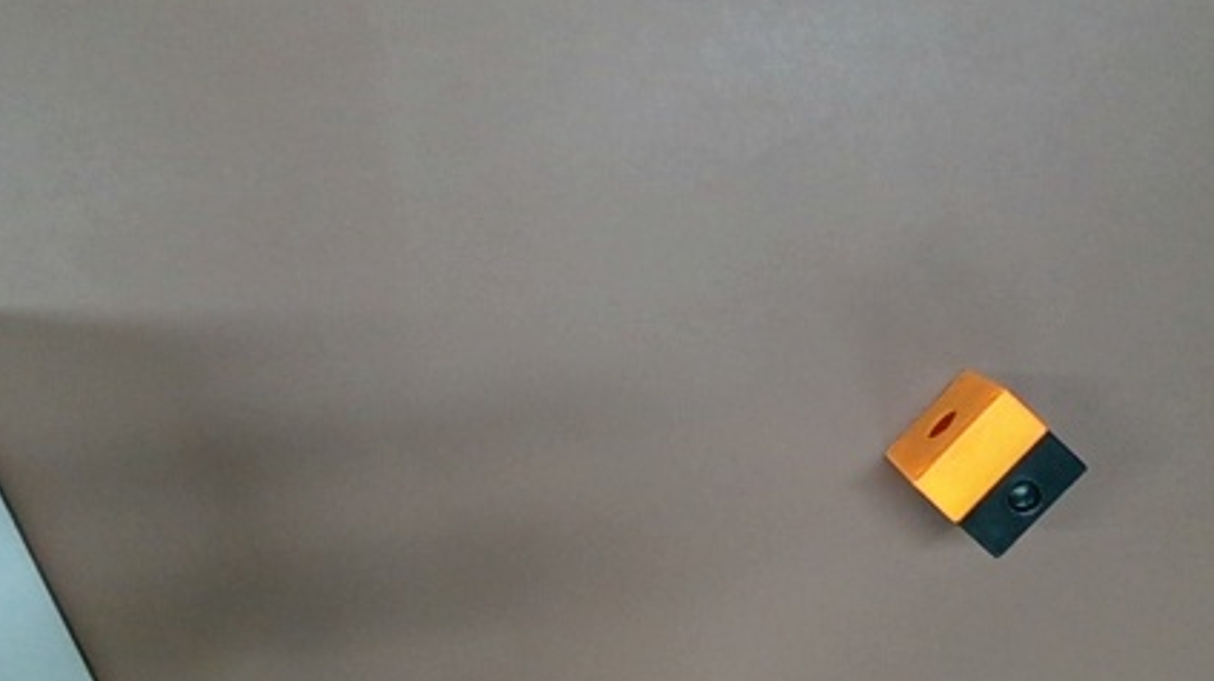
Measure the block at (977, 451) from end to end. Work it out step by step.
Actual span ≈ 8.6 cm
Edge pixels: (931, 408), (1043, 514)
Apparent span = sqrt((1043 - 931)^2 + (514 - 408)^2) = 154 px
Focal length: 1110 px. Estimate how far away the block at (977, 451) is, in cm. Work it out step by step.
Depth = focal length * actual span / apparent span = 1110 * 8.6 / 154 = 62.0 cm
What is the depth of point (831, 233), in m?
0.65
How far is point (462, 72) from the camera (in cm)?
63.7
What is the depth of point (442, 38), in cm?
63.4
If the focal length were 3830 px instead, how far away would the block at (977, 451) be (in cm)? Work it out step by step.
Depth = focal length * actual span / apparent span = 3830 * 8.6 / 154 = 213.9 cm
